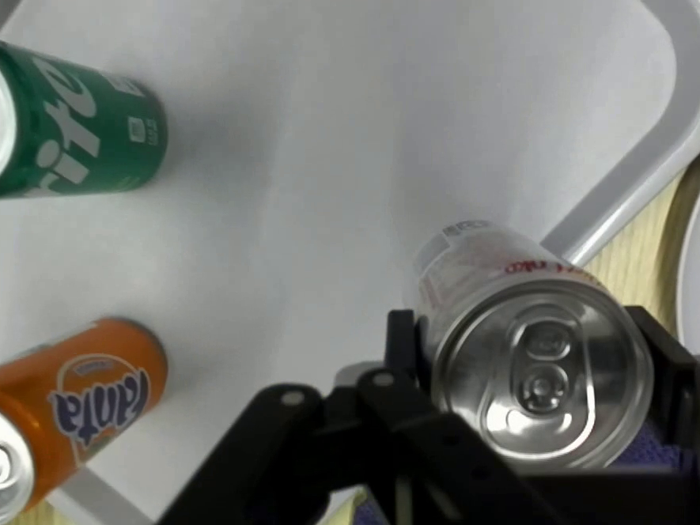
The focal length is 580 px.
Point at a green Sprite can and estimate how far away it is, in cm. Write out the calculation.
Location: (28, 125)
Opposite edges: (33, 52), (33, 196)
Apparent size = 196 - 52 = 144 px
True size ≈ 5.1 cm
Depth = focal length × true size / apparent size = 580 × 5.1 / 144 = 20.5 cm
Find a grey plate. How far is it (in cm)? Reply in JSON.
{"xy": [383, 119], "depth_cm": 28.0}
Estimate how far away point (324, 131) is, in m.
0.283
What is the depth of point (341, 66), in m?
0.277
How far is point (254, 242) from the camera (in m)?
0.297
